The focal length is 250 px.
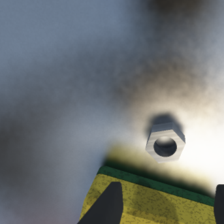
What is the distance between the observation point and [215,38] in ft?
0.317

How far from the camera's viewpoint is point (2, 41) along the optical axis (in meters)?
0.118

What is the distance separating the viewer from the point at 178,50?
10.2 centimetres

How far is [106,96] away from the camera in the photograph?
0.382 ft

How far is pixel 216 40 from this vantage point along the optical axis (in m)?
0.097

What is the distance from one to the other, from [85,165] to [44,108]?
0.112 feet

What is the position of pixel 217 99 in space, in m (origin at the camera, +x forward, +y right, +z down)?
(0.105, 0.046, -0.006)

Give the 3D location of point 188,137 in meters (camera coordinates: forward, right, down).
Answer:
(0.114, 0.036, 0.012)

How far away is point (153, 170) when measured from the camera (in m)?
0.125

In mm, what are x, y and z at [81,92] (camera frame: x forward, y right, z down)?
(118, -13, -8)

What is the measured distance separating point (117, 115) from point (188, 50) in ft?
0.141

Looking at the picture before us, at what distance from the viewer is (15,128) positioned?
5.26 inches

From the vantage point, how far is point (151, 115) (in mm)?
115

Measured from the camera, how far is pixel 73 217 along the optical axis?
149 millimetres
